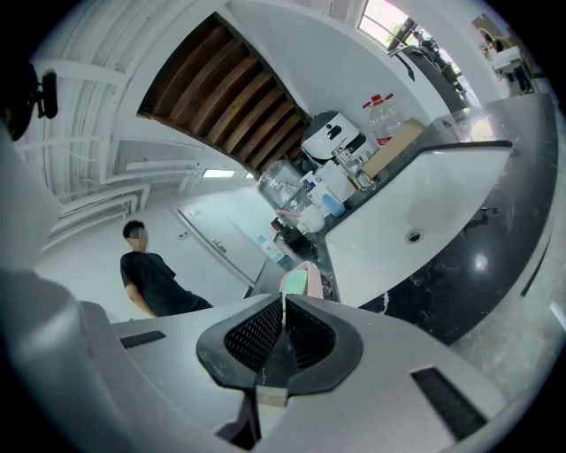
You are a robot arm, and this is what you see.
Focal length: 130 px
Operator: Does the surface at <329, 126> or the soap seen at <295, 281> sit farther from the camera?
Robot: the surface at <329, 126>
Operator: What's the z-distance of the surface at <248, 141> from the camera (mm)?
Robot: 1761 mm
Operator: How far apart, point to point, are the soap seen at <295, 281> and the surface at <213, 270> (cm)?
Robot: 201.6 cm
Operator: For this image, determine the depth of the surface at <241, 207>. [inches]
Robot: 130.0 in
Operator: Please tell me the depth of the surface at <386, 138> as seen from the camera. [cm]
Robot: 65.3 cm
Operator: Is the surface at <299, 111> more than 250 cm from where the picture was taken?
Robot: no
